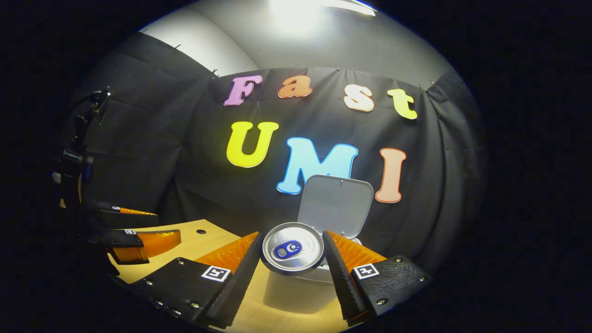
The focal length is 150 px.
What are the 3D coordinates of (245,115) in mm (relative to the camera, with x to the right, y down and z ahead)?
(-278, -370, 785)

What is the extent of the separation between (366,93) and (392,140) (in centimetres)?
36.6

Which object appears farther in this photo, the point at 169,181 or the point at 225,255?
the point at 169,181

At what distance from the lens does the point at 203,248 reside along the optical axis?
0.455m

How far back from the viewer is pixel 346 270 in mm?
74

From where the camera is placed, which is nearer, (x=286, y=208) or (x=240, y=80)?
(x=286, y=208)

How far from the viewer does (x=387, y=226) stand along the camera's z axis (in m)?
0.568

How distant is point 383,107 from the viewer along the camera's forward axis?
2.160 feet

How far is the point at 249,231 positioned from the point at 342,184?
0.580 meters

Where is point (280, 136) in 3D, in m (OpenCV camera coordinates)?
(-0.062, -0.197, 0.727)

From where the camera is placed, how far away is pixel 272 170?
70.6cm

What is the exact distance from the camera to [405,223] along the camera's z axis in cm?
54.5

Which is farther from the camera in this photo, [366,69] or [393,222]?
[366,69]

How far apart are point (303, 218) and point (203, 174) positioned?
2.252ft

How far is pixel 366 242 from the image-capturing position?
0.576m

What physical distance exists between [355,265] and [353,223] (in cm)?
33.0

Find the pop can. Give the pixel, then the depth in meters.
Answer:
(291,249), 0.123 meters

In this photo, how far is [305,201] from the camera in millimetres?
394
